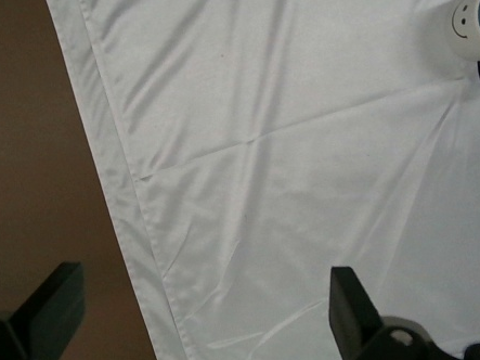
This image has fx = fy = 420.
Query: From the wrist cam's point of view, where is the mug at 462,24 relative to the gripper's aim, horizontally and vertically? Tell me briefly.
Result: Roughly 264 mm right and 149 mm up.
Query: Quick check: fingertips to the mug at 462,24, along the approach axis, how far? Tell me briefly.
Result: Estimated 317 mm.
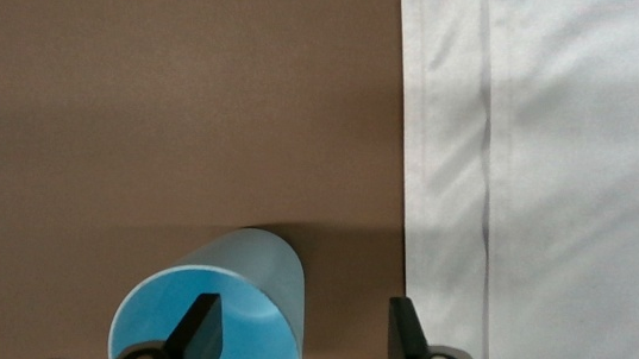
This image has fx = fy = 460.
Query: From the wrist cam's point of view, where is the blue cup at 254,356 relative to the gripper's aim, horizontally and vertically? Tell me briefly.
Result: Roughly 29 mm left and 43 mm down.
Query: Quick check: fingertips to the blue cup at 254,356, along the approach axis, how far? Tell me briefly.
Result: Estimated 60 mm.
